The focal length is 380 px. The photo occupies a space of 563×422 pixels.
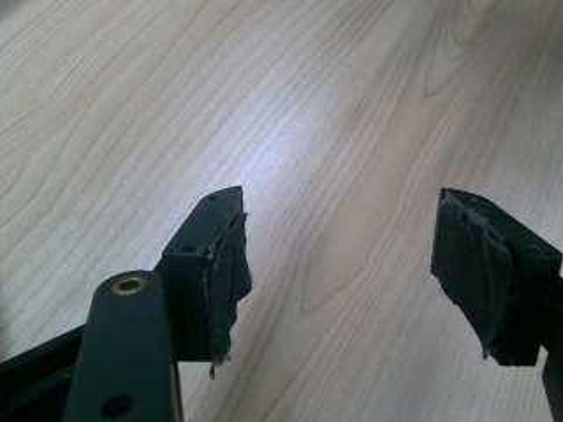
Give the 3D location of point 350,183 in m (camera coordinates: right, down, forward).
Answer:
(0.032, -0.012, 0.172)

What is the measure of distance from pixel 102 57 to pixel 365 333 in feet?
0.571

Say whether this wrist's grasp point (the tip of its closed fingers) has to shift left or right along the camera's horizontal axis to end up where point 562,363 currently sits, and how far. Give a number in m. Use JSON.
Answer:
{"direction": "right", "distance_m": 0.034}

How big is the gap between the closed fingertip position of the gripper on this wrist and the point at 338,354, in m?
0.063

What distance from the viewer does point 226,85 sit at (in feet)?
0.612

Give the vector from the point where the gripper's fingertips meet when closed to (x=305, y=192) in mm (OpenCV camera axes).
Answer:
(-6, -10, 57)

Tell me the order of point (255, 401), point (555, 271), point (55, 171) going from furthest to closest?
point (55, 171) > point (255, 401) > point (555, 271)

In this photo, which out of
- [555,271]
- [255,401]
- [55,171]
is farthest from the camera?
[55,171]

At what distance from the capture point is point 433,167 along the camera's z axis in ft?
0.586

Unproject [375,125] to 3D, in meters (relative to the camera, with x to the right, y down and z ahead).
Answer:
(0.046, -0.042, 0.185)

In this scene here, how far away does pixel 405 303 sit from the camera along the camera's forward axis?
0.154 metres

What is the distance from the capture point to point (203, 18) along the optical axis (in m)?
0.201

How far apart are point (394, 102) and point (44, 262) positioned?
0.559ft

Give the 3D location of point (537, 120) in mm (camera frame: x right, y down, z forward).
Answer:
(137, -48, 195)

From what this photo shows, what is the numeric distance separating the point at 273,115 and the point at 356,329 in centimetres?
10.4

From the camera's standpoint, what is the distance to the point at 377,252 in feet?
0.527

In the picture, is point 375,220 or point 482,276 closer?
point 482,276

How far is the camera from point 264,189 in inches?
6.60

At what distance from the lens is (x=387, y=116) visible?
0.187 m

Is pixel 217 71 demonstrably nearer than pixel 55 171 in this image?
No

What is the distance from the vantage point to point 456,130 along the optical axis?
18.8cm

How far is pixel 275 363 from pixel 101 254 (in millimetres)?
79

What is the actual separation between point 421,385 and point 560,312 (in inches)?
3.51

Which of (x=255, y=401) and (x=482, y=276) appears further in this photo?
(x=255, y=401)

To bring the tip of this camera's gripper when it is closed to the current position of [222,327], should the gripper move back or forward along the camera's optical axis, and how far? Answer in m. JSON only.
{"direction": "back", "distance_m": 0.029}

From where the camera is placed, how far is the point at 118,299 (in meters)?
0.067

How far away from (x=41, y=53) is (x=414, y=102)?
18.2 centimetres
